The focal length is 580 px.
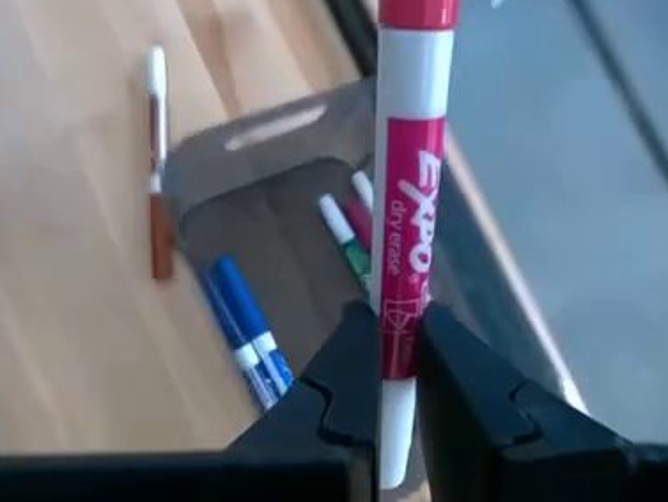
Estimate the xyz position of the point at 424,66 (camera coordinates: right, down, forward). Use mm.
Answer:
(12, -25, 76)

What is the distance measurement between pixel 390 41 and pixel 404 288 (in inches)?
1.49

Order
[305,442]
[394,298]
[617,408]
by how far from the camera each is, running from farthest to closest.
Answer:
[617,408]
[394,298]
[305,442]

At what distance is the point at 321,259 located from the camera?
34.8cm

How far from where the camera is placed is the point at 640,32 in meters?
1.91

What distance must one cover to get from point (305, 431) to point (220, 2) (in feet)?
1.23

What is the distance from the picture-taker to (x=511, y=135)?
1.62 meters

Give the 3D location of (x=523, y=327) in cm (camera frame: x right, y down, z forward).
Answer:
(12.4, 5.0, 37.4)

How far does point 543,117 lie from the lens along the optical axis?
5.514 ft

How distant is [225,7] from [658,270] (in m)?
1.65

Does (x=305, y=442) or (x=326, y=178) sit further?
(x=326, y=178)

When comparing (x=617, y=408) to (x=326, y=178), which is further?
(x=617, y=408)

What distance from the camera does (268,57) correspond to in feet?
1.25

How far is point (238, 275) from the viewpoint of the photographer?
32.5 cm

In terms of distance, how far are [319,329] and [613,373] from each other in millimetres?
1434

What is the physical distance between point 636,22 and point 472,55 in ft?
2.37

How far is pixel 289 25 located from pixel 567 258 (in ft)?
4.51

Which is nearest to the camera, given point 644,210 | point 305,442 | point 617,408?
point 305,442

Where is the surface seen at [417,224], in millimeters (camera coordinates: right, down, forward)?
(13, -4, 87)

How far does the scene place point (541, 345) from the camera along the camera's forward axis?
37.4 centimetres

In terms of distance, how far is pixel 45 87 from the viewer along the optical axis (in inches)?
12.96

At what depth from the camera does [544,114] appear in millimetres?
1687

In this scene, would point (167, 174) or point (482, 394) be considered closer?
point (482, 394)
